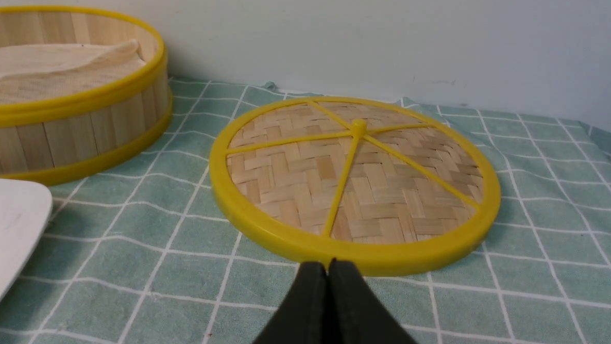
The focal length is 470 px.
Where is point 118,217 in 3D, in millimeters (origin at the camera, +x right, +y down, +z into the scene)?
(-143, 35, 363)

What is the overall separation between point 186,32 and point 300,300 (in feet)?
1.705

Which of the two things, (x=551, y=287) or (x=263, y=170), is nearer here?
(x=551, y=287)

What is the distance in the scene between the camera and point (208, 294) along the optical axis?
30.8cm

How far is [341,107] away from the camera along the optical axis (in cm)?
50.1

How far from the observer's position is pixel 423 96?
1.875 ft

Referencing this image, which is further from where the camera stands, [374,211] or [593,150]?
[593,150]

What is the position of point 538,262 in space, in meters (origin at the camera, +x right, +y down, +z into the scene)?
(0.178, 0.069, 0.355)

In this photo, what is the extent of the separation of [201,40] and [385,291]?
1.254 feet

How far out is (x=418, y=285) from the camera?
32.7 cm

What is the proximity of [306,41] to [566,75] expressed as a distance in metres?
0.303

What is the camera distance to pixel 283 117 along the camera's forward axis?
47.1cm

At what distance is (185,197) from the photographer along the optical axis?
1.275 ft

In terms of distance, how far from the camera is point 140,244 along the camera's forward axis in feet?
1.119

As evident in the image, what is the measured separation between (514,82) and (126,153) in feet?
1.431

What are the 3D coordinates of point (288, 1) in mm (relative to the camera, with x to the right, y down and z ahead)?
(-19, -190, 523)

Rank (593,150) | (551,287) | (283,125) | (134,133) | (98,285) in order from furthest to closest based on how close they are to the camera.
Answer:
1. (593,150)
2. (283,125)
3. (134,133)
4. (551,287)
5. (98,285)

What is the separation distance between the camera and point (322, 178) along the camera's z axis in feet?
1.238

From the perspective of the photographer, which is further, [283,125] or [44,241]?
[283,125]

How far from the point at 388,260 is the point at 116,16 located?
42.1cm

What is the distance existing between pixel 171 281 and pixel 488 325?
0.210 m

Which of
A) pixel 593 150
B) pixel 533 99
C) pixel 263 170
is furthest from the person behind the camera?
pixel 533 99

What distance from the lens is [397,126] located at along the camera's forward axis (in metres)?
0.453
